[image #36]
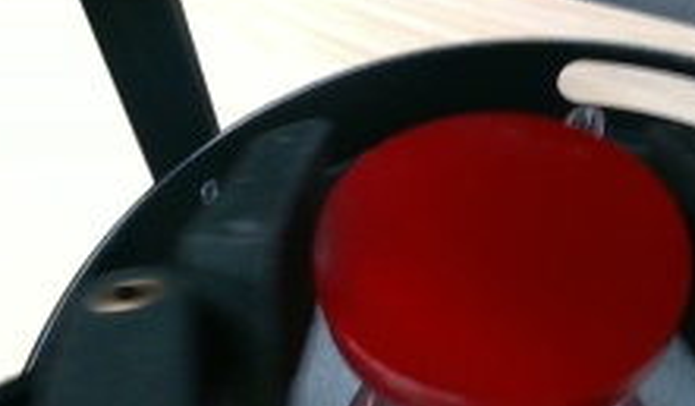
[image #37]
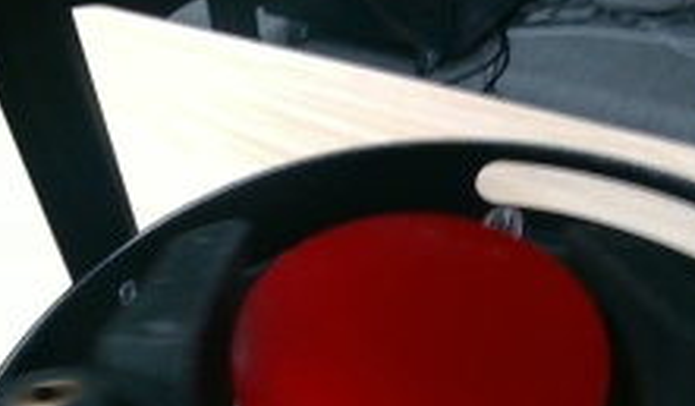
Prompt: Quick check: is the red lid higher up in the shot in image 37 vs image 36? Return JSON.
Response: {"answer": "no"}

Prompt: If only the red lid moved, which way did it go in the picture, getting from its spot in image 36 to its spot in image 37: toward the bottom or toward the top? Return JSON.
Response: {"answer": "toward the bottom"}

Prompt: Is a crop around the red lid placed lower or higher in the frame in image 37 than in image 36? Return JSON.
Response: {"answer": "lower"}

